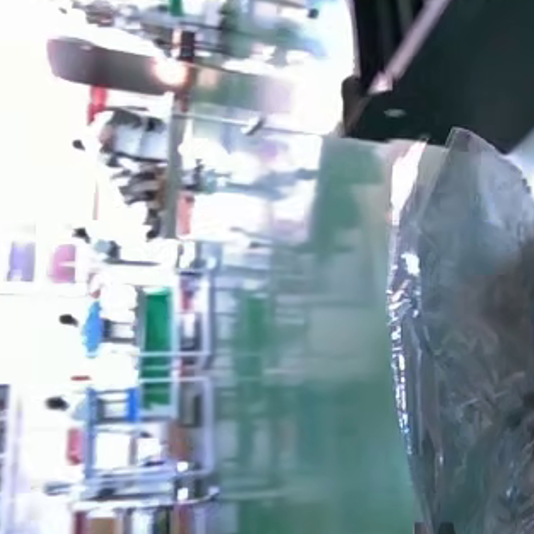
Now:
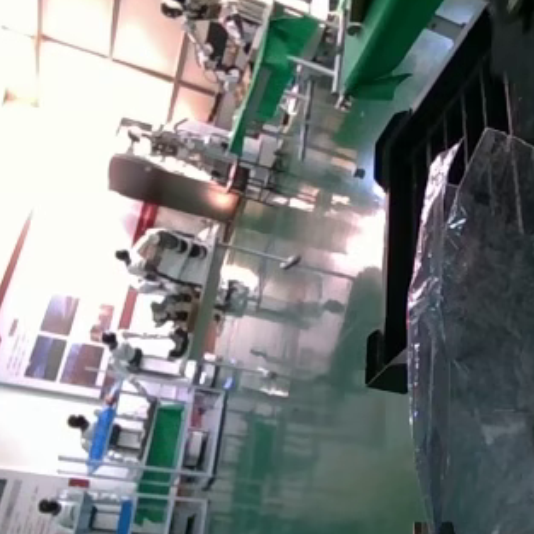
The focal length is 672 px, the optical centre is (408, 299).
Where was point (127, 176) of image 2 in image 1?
[67, 59]
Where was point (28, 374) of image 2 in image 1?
[6, 279]
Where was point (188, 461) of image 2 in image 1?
[185, 343]
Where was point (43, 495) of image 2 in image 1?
[48, 394]
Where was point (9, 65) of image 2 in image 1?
out of view
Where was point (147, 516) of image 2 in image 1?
[154, 399]
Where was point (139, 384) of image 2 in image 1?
[121, 275]
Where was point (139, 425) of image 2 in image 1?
[129, 315]
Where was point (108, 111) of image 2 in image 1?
out of view
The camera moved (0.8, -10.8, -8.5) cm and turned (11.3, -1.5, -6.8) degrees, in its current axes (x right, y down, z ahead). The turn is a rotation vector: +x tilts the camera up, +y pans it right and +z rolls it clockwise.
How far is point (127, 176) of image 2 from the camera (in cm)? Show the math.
Match in image 1: (67, 59)
Lens distortion: small
Without the rotation = (67, 59) rotated by (-11.3, 1.5, 6.8) degrees = (127, 168)
Parallax in y = 168 − 176 = -8 px, too small to triangulate
Depth by eye ≈ 693.1 cm
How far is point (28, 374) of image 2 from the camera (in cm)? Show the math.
Match in image 1: (6, 279)
Lens distortion: small
Without the rotation = (6, 279) rotated by (-11.3, 1.5, 6.8) degrees = (24, 365)
Parallax in y = 365 − 374 = -9 px, too small to triangulate
Depth by eye ≈ 680.2 cm
